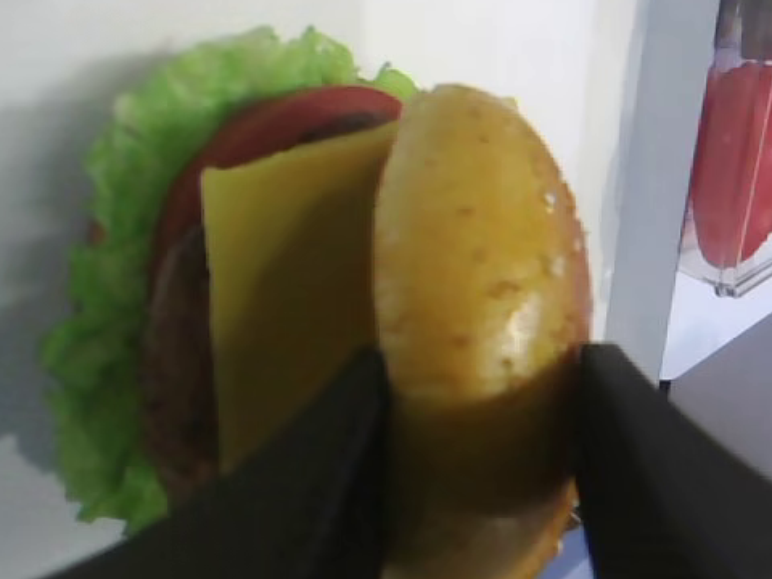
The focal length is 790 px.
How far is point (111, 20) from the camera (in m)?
0.149
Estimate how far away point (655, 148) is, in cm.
31.2
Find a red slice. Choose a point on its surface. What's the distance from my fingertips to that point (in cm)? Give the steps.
Where the fingertips would meet: at (484, 431), depth ~ 12.1 cm
Red slice: at (745, 153), depth ~ 29.4 cm
Ahead = object depth - fingertip depth = 29.4 - 12.1 = 17.3 cm
Right of the fingertips ~ 9.8 cm
Down from the fingertips ~ -6.4 cm
Total distance = sqrt(ahead**2 + right**2 + down**2) = sqrt(17.3**2 + 9.8**2 + (-6.4)**2) = 20.9 cm
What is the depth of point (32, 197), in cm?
14.8
